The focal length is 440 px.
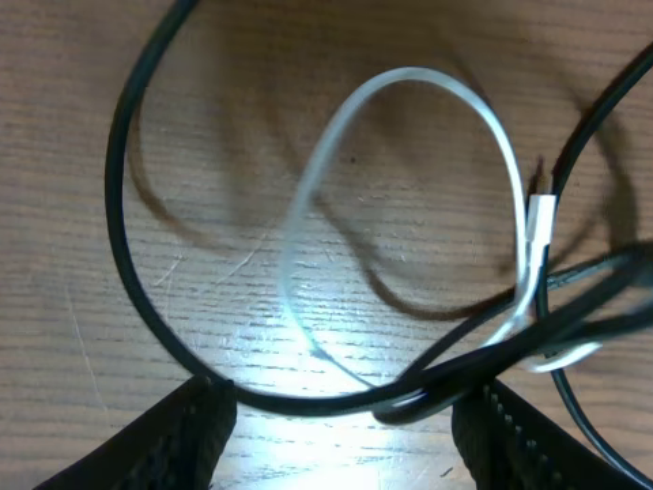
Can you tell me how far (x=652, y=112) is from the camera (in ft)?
0.481

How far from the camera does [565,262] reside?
162 mm

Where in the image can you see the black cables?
(112,191)

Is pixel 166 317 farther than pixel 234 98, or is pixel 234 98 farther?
pixel 166 317

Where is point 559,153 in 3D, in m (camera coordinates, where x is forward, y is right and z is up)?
(0.149, 0.081, 0.032)

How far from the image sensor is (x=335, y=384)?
0.561 feet

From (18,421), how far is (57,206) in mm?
86

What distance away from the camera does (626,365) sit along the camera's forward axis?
0.585ft

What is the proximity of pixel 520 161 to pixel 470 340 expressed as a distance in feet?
0.230

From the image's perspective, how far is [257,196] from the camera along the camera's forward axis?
147 millimetres

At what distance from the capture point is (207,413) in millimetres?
77

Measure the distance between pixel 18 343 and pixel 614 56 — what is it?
224 millimetres

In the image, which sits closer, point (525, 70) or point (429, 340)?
point (525, 70)

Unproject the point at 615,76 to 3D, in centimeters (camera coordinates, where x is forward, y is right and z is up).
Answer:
(14.2, 9.6, 5.6)

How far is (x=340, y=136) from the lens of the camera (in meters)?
0.143

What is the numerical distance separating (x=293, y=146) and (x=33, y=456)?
154mm

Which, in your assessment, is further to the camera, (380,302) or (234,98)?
(380,302)

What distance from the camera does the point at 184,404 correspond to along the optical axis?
0.076 m
